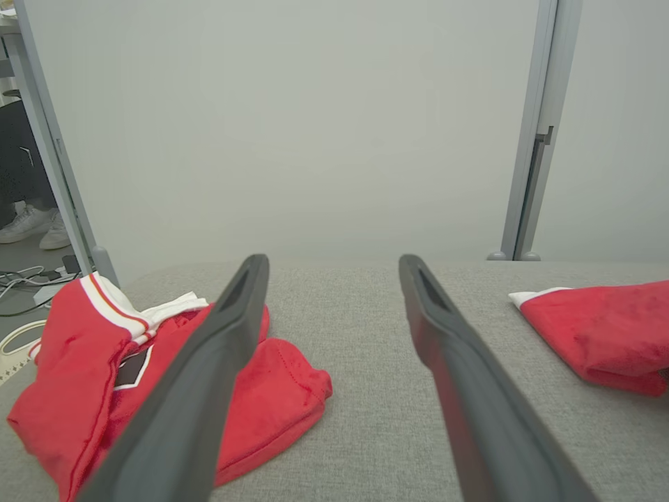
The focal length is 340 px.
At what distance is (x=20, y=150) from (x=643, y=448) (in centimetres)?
213.1

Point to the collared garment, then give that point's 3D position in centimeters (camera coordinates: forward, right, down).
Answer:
[127, 370], at (23.1, -13.8, 8.0)

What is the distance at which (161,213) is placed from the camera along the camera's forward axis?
2.585 ft

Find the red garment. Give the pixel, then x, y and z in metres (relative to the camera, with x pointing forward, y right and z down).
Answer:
(664, 335), at (0.205, 0.210, 0.054)

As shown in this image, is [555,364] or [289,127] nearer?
[555,364]

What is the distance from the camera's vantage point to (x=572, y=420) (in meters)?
0.221

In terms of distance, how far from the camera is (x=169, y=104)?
2.230 ft

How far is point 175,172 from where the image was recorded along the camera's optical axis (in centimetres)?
74.0

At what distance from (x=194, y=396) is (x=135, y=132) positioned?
80.9cm

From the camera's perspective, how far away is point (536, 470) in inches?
1.99

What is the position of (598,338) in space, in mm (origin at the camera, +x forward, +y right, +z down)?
(245, 195, 65)

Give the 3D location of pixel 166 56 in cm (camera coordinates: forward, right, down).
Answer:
(64.1, -32.3, -37.4)

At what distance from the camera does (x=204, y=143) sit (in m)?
0.706

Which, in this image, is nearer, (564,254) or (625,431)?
(625,431)

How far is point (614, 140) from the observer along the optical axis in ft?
1.976

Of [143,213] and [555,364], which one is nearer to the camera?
[555,364]

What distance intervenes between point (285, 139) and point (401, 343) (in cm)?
51.2

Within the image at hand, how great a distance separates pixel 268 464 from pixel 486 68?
2.176 feet

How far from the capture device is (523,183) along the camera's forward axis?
663mm
